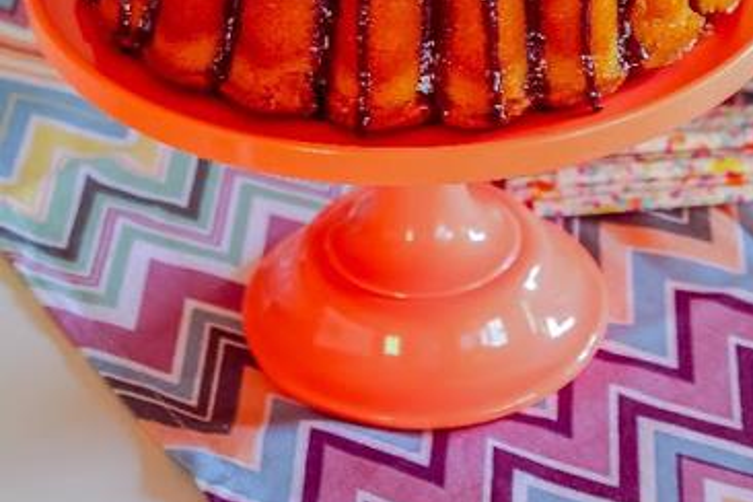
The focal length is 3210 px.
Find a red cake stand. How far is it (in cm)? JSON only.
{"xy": [412, 206], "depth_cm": 114.3}
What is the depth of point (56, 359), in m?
1.15
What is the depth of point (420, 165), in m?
1.02
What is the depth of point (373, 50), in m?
1.03
